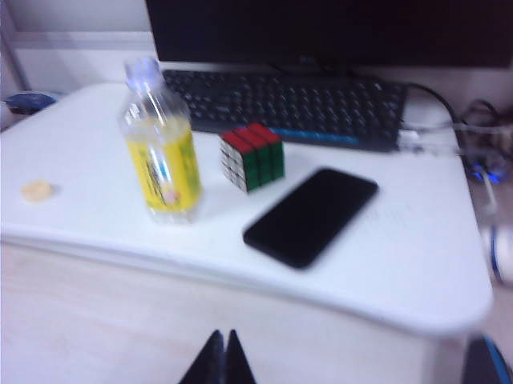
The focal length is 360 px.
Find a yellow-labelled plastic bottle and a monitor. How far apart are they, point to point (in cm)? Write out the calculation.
Yellow-labelled plastic bottle: at (155, 118), depth ≈ 33.4 cm
Monitor: at (346, 32), depth ≈ 52.9 cm
Offset across the image ≈ 27.3 cm
Depth offset = 52.9 − 33.4 = 19.5 cm
Distance = √(offset across the image² + depth offset²) = √(27.3² + 19.5²) = 33.5 cm
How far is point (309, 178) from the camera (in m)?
0.441
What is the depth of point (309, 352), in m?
0.333
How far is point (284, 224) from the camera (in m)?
0.376
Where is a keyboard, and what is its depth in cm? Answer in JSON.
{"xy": [348, 112], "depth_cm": 53.1}
